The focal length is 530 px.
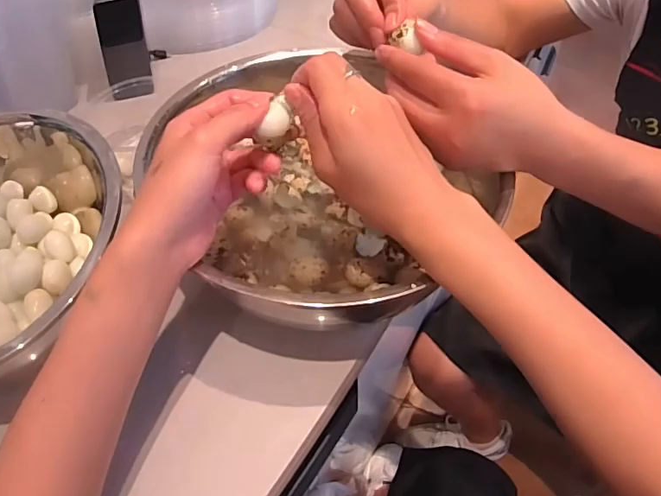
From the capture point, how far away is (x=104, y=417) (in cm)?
26.6

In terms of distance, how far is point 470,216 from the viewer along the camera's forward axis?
0.290 metres

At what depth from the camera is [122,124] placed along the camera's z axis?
540 mm

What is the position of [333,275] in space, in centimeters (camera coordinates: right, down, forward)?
(0.2, 2.0, 37.7)

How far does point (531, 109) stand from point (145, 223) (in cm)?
23.6

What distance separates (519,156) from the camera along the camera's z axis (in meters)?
0.332

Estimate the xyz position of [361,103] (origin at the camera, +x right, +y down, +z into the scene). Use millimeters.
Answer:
(17, -78, 279)

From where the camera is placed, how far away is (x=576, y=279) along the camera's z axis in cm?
75.2

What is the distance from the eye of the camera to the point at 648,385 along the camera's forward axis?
0.762ft

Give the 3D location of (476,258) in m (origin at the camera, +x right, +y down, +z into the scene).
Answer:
(0.078, 0.007, 0.278)

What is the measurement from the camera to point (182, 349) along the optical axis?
45.9cm

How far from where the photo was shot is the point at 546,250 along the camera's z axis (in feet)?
2.561

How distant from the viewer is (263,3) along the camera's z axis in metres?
0.695
